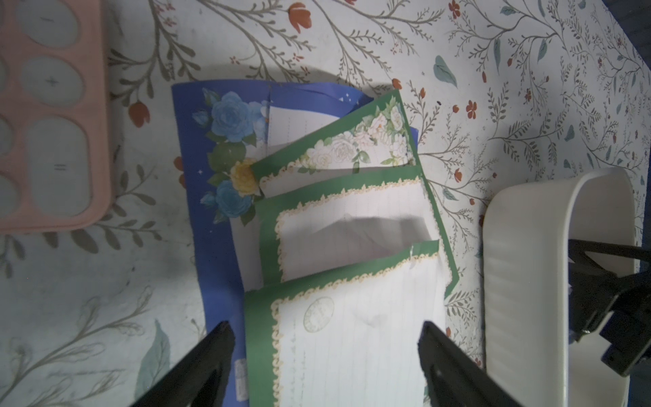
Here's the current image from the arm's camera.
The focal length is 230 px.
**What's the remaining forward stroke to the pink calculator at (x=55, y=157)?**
Something like 2.2 centimeters.

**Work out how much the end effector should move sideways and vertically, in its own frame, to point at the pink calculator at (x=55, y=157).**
To line the gripper up with the pink calculator at (x=55, y=157) in its own frame, it should move 10.2 centimeters to the left and 6.4 centimeters up.

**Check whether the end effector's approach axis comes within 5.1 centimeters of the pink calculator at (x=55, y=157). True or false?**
false

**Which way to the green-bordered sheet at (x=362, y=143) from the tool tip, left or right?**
Right.

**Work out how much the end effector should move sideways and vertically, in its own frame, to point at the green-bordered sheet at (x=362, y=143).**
Go 2.4 centimeters to the right and 5.5 centimeters up.

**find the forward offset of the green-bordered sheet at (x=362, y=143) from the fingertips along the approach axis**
8.1 centimeters along the approach axis.

